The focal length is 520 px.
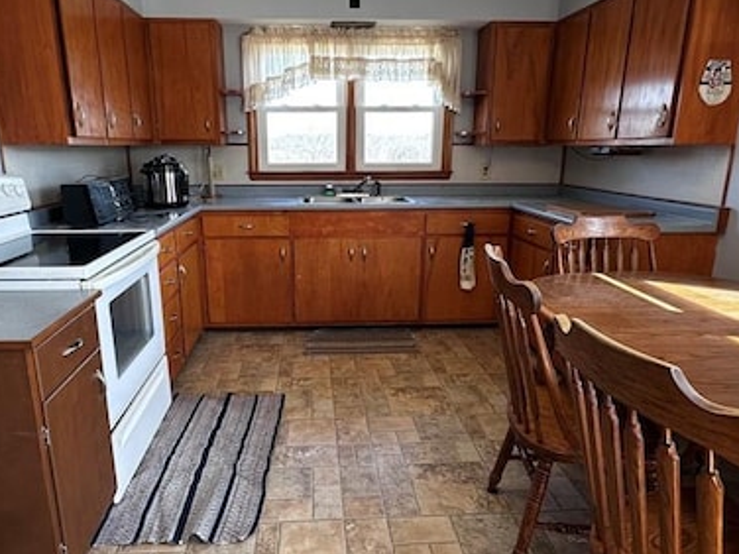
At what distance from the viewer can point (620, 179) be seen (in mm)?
3486

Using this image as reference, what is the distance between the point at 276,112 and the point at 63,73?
70.6 inches

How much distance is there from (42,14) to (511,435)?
252 cm

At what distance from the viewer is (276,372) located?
303cm

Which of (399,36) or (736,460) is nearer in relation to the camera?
(736,460)

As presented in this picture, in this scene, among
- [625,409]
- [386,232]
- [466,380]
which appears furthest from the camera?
[386,232]

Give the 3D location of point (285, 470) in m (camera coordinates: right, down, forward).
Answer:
(-0.35, 0.79, 2.11)

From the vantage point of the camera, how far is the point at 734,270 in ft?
8.68

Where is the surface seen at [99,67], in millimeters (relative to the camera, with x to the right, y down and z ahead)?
(-1390, -1071, 2560)

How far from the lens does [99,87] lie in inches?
101

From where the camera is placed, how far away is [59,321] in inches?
53.2

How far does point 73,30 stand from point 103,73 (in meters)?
0.34

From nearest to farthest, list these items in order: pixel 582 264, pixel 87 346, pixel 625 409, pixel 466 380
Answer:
1. pixel 625 409
2. pixel 87 346
3. pixel 582 264
4. pixel 466 380

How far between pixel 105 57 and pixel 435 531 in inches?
107

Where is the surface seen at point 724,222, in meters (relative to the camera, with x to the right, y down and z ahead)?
(1.72, -0.27, 2.68)

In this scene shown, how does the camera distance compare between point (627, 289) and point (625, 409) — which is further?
point (627, 289)

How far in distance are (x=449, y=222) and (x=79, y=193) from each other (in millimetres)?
2263

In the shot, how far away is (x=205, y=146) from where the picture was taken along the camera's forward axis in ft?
12.4

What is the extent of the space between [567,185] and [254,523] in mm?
3400

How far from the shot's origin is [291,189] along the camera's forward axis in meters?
3.97

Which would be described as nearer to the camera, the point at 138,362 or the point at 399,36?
the point at 138,362

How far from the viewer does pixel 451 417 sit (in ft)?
8.40

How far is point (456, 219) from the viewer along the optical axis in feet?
11.8
